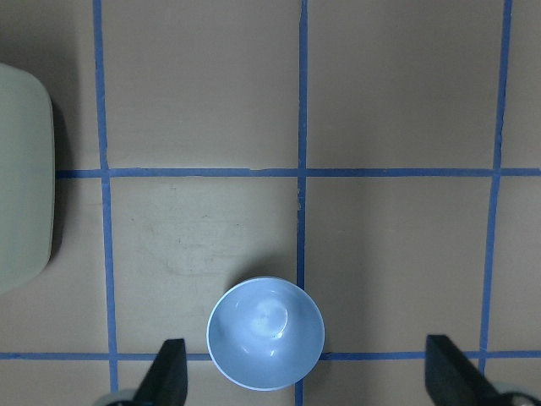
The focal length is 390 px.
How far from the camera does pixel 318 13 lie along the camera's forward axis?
0.461 metres

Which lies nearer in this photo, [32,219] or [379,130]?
[32,219]

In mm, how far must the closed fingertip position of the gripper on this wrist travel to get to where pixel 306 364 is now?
336

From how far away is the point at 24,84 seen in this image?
0.414 meters

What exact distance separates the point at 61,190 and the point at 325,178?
32.6 centimetres

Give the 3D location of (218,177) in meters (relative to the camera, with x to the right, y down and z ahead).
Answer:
(-0.067, -0.034, 0.483)

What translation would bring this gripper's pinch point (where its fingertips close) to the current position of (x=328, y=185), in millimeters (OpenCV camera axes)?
(57, -81, 326)

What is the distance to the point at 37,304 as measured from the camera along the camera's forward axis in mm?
500

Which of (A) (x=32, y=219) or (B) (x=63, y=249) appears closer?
(A) (x=32, y=219)

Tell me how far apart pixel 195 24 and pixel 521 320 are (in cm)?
55.5

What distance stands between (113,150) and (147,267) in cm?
15.1

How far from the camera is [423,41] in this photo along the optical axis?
18.35 inches

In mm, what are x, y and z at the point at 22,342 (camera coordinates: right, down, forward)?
(-325, 180, 506)

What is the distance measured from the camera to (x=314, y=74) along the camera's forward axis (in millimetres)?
470

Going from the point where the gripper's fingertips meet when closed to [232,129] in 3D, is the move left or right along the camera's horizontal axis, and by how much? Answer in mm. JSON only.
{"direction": "left", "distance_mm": 61}

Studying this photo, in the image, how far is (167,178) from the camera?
0.482 meters

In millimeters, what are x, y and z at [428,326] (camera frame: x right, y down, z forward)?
(202, 158, 511)

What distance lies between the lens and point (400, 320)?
510 mm

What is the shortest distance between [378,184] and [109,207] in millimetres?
334

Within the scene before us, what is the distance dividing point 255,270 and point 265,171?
0.127 meters

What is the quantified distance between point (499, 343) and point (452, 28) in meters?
0.405

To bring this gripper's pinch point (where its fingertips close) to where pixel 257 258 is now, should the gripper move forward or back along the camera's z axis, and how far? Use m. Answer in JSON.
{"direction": "forward", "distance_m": 0.339}

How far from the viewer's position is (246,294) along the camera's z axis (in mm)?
498

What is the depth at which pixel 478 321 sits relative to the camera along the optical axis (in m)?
0.511
